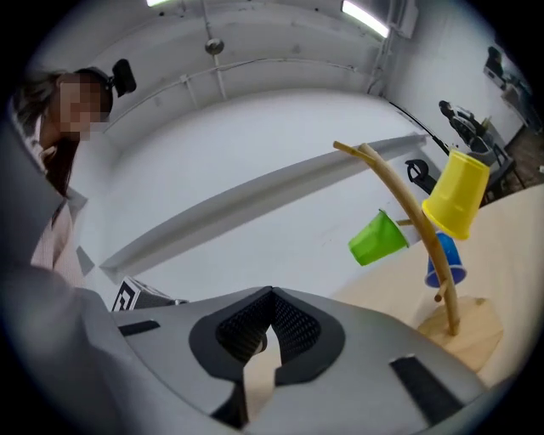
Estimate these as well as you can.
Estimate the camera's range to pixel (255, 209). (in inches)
32.1 inches

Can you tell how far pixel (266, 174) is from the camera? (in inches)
28.7 inches

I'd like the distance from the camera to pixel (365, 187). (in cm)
88.3 centimeters

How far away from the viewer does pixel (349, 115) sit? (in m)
1.110 meters

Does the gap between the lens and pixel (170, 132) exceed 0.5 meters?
Yep

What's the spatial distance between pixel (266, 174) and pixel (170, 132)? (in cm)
137.8 centimeters

